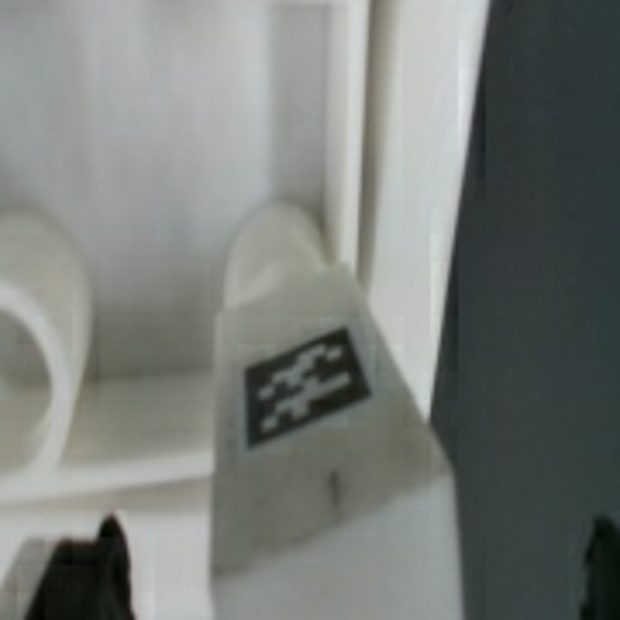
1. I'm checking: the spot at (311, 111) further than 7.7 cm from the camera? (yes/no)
yes
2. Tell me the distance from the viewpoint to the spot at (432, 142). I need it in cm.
The spot at (432, 142) appears at a camera distance of 13.4 cm.
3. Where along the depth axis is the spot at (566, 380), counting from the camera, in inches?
Seen from the camera, the spot at (566, 380) lies at a depth of 7.6 in.
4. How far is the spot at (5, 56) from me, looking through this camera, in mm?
The range from the camera to the spot at (5, 56) is 139 mm.
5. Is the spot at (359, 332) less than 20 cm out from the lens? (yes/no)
yes
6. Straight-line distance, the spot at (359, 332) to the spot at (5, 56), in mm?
distance from the spot at (359, 332) to the spot at (5, 56) is roughly 101 mm
